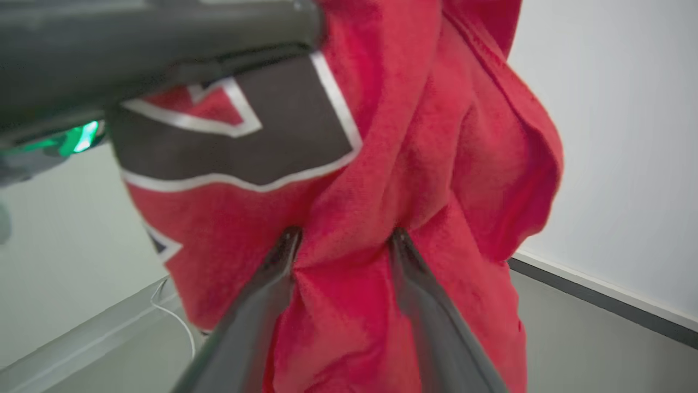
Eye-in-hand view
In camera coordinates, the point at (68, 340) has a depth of 48 cm.
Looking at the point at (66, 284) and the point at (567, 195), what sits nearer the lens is the point at (66, 284).
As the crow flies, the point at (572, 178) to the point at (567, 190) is 3 cm.
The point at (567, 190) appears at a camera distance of 56 cm.
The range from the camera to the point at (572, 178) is 54 cm.
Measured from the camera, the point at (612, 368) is 47 cm away.
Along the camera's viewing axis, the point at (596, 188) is 52 cm out.
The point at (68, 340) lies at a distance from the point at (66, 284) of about 11 cm.
